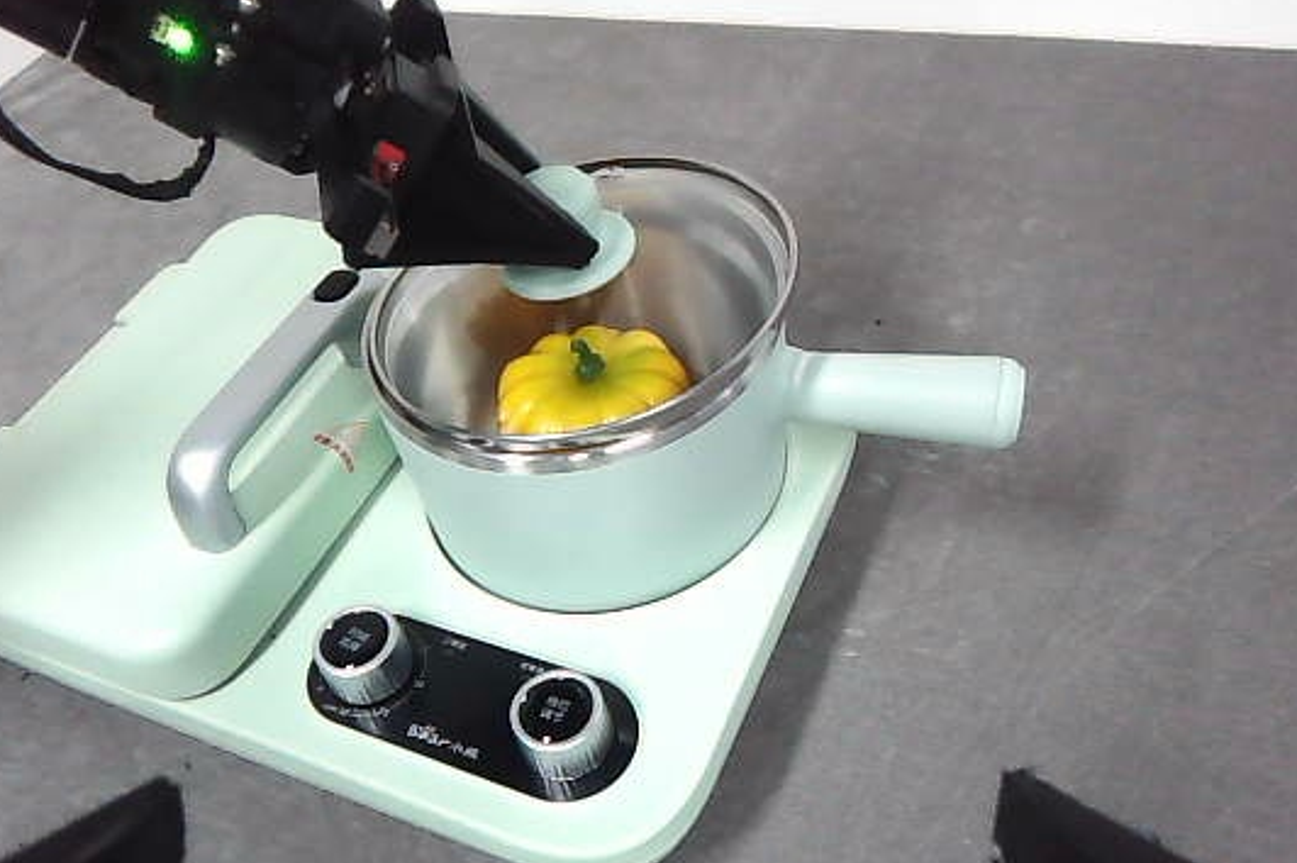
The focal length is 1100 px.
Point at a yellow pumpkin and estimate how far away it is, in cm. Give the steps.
Position in the image: (598, 374)
Endpoints: (498, 395), (676, 357)
Apparent span = √((676 - 498)² + (395 - 357)²) = 182 px
True span ≈ 7.2 cm
Distance from the camera = focal length · true span / apparent span = 1100 · 7.2 / 182 = 43.5 cm
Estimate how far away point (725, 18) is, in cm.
79.9
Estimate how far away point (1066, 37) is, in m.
0.705
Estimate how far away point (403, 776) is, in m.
0.389
